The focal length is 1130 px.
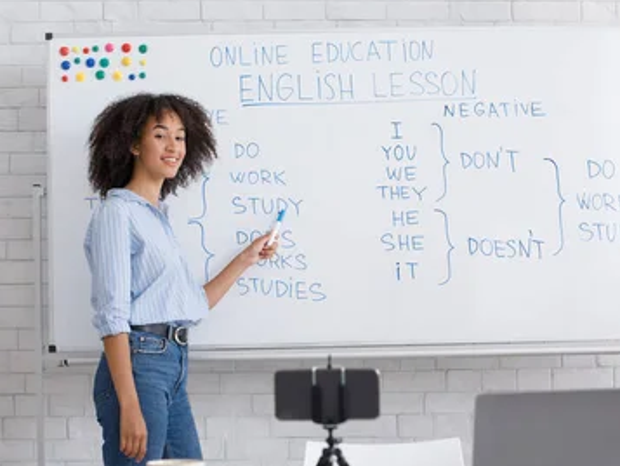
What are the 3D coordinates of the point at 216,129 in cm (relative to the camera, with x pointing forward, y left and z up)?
(339, 28, 31)

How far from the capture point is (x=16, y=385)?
11.7ft

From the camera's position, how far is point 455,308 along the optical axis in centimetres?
335

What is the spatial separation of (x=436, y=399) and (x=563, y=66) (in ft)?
3.62

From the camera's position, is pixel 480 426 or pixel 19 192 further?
pixel 19 192

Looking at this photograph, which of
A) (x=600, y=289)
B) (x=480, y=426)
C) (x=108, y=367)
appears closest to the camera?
(x=480, y=426)

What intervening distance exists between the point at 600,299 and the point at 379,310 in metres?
0.66

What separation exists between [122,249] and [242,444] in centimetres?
107

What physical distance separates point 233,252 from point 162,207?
0.40 metres

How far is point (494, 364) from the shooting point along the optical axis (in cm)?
358

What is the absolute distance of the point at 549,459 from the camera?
1593 millimetres

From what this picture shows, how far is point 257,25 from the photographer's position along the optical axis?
361 cm

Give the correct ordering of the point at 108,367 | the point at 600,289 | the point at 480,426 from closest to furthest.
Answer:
the point at 480,426 < the point at 108,367 < the point at 600,289

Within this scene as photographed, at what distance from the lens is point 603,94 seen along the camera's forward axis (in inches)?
134

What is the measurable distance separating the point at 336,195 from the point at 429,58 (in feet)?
1.65

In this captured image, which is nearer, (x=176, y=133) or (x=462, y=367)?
(x=176, y=133)

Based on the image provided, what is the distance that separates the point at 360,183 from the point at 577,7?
0.95 metres

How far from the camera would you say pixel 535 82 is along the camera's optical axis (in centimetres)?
341

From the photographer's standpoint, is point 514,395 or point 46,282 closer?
point 514,395

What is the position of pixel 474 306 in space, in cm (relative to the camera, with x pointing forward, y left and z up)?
(335, -49, -22)

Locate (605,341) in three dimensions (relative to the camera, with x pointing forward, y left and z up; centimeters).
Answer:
(336, -88, -33)

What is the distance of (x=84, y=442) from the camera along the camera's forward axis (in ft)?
11.7

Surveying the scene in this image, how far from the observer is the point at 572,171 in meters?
3.39
